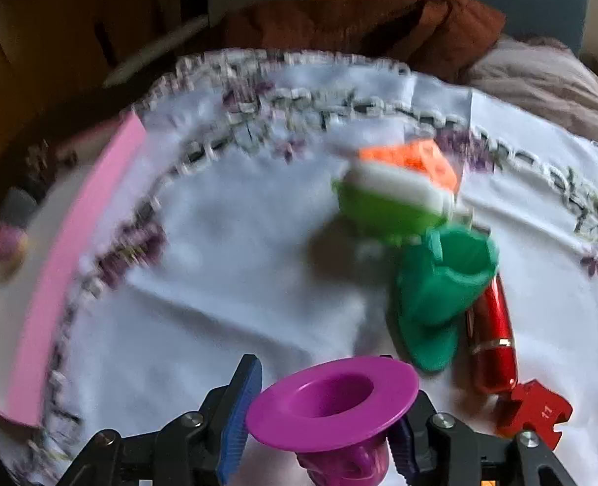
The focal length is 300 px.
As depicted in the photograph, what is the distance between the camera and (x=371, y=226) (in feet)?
0.514

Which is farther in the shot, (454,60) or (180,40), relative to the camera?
(180,40)

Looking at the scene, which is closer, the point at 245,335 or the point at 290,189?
the point at 245,335

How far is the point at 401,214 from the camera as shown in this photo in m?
0.145

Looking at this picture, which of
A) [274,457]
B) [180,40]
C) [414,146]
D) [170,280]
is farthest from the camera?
[180,40]

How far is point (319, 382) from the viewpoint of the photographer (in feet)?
0.309

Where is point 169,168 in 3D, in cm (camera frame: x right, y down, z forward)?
(-11.0, -6.6, 23.7)

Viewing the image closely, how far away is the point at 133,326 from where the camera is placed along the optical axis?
6.24 inches

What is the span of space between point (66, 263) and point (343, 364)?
20.9 cm

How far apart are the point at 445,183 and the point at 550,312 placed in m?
0.110

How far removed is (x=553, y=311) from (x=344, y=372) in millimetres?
153

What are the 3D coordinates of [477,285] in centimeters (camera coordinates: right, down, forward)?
(7.1, 1.5, 10.5)

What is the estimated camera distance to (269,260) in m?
0.176

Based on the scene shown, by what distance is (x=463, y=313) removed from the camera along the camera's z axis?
0.144 metres

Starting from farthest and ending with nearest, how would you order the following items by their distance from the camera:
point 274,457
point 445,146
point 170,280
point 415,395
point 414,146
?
point 445,146
point 414,146
point 170,280
point 274,457
point 415,395

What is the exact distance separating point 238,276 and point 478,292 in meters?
0.127

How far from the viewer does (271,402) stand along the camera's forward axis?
8.6cm

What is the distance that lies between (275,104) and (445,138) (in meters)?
0.160

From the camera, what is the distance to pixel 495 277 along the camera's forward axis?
0.450 feet

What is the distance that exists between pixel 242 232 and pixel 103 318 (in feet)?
0.359

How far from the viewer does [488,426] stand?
110 mm

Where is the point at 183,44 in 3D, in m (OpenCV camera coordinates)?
(-0.359, -0.624, 0.736)

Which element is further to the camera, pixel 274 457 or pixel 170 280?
pixel 170 280
